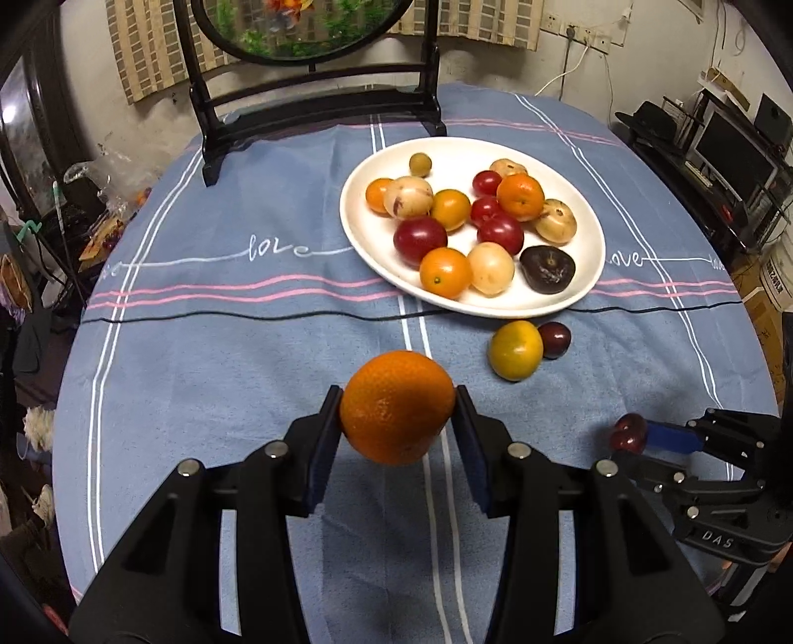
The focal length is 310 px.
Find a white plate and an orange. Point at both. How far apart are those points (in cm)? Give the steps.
White plate: at (590, 233), depth ~ 25.0 cm
Orange: at (397, 407), depth ~ 9.6 cm
Offset across the image ~ 22.2 cm
Depth offset = 25.0 - 9.6 = 15.4 cm
Total distance = sqrt(offset across the image**2 + depth offset**2) = sqrt(22.2**2 + 15.4**2) = 27.0 cm
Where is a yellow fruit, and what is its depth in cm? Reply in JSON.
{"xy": [514, 349], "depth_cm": 18.6}
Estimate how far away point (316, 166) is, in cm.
33.3
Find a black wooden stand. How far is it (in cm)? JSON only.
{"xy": [317, 107], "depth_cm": 36.5}
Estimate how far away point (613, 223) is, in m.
0.293
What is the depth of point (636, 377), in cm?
19.7
